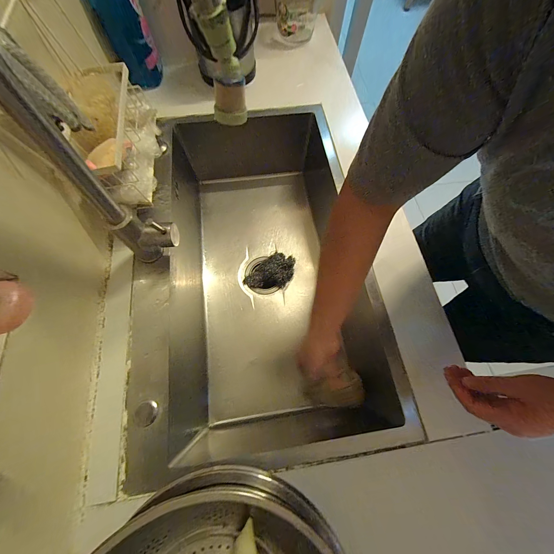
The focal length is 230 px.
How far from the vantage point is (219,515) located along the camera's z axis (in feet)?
0.841

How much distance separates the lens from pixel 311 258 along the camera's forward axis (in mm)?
656

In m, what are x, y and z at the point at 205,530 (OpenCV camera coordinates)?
(-0.076, 0.270, 0.250)

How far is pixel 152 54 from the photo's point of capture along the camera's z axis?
568 mm

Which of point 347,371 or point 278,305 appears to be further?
point 278,305

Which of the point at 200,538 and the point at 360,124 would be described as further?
the point at 360,124

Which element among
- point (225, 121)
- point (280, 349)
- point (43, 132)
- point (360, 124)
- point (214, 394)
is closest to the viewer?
point (43, 132)

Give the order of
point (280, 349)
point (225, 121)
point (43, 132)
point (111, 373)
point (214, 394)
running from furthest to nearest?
point (280, 349)
point (214, 394)
point (111, 373)
point (225, 121)
point (43, 132)

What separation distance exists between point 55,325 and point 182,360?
276mm

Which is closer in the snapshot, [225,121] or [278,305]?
[225,121]

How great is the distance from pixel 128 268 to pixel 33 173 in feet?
0.607

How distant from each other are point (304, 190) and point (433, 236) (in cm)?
38.0

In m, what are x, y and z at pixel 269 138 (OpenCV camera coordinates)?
(-0.020, -0.376, 0.640)

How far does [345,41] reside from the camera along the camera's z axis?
0.991 meters

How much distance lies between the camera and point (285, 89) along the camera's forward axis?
0.724 meters

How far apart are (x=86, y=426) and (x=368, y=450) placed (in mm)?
417

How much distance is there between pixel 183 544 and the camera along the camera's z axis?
0.793 ft

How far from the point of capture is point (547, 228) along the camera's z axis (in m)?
0.272

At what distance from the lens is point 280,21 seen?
2.086 feet

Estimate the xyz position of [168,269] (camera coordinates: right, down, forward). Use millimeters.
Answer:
(-208, -14, 448)

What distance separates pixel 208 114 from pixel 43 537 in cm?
78.5

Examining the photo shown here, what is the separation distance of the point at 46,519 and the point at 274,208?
723 mm

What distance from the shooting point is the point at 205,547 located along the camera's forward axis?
0.244m
